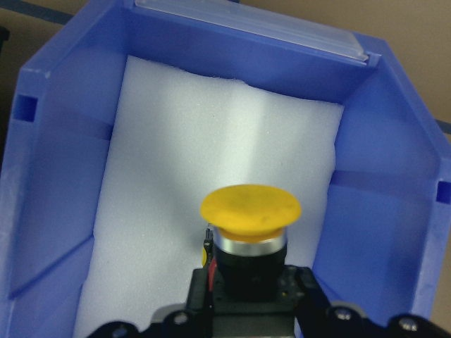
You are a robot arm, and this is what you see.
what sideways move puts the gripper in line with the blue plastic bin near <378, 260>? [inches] 3 right
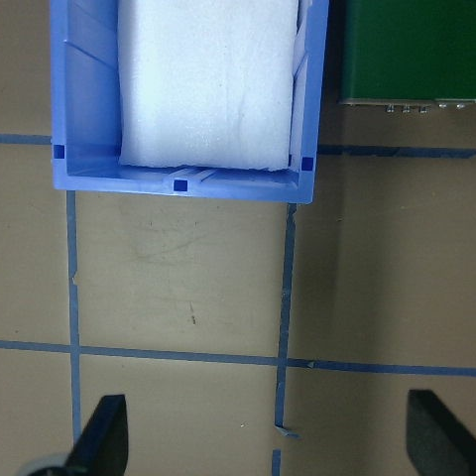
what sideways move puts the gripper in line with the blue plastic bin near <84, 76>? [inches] 5 left
